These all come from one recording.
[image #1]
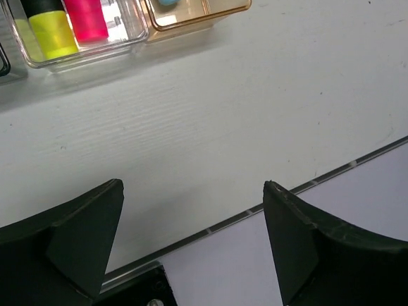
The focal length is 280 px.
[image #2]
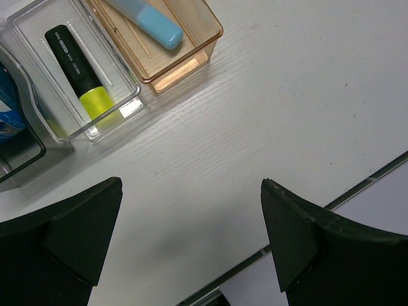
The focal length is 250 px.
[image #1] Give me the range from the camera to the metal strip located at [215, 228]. It's about 31.2 cm away.
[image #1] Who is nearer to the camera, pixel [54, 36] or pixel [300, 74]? The closer one is pixel [54, 36].
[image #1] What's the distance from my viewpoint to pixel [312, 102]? Approximately 32.7 cm.
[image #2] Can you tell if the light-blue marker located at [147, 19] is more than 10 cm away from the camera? Yes
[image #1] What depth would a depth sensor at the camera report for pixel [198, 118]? Maybe 28.1 cm.
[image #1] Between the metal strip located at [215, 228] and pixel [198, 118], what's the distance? My estimate is 12.6 cm.
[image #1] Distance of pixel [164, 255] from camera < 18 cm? No
